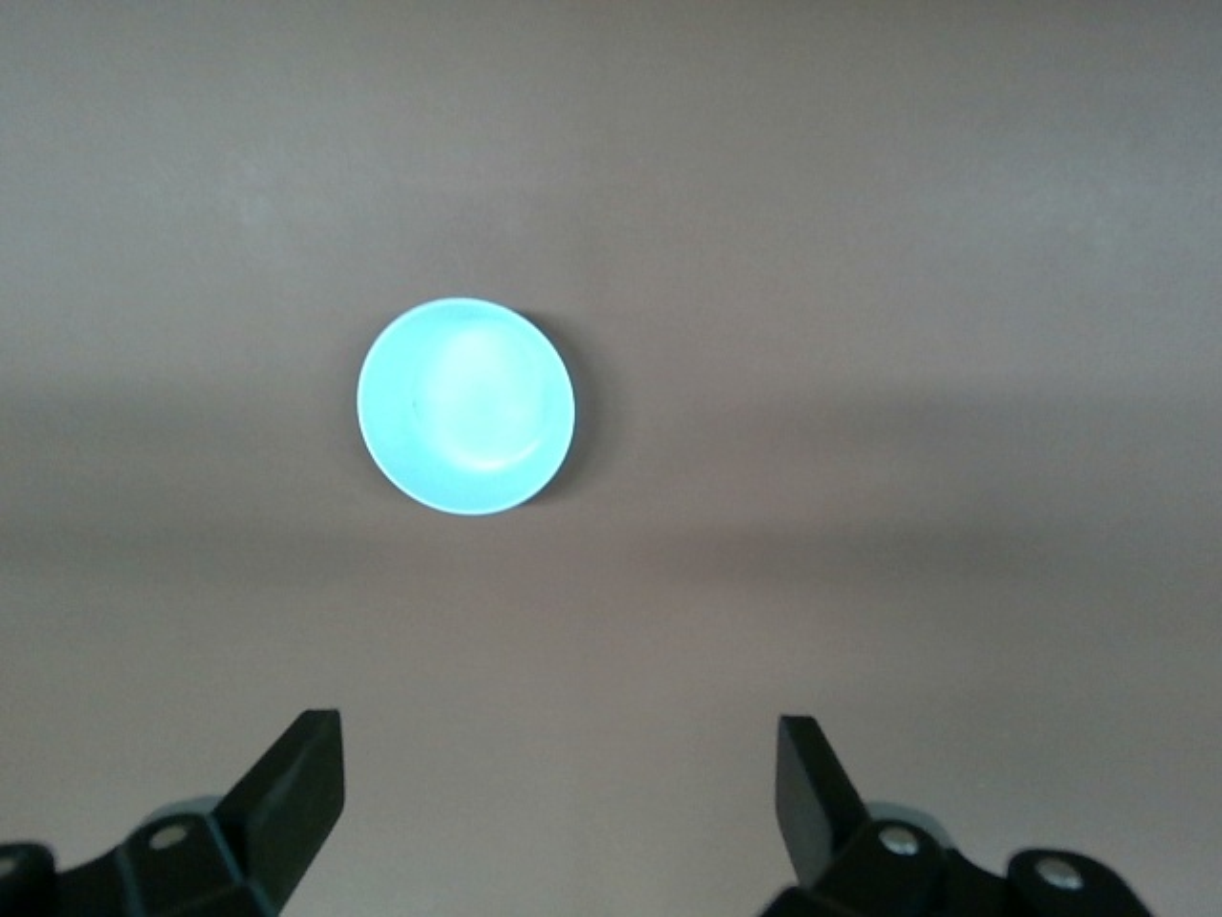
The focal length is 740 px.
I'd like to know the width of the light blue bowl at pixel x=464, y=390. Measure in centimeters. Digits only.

12.2

